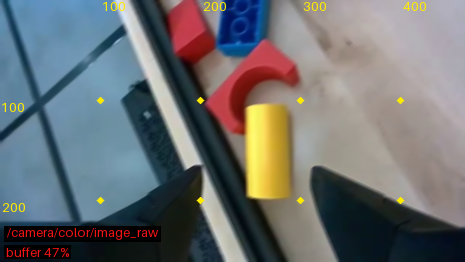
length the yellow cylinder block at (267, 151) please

59 mm

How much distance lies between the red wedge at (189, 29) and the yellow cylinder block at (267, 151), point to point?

114 mm

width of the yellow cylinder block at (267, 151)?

30 mm

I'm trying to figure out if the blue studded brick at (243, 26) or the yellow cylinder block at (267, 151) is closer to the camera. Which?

The yellow cylinder block

